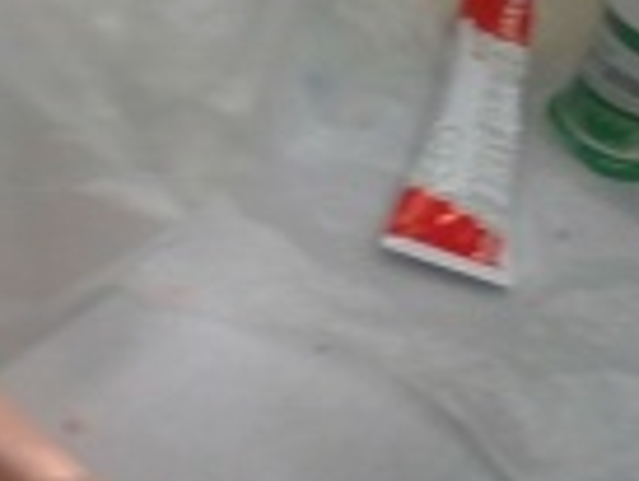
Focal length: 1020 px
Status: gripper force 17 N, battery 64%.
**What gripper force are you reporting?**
My gripper force is 17 N.

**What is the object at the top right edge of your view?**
A green, rounded container, partly visible

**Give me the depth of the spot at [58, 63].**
0.268 meters

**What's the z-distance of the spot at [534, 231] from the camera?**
0.273 meters

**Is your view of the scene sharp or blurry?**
Blurry

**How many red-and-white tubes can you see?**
There is one red-and-white tube.

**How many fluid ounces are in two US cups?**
16 fluid ounces

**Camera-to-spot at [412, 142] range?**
0.281 meters

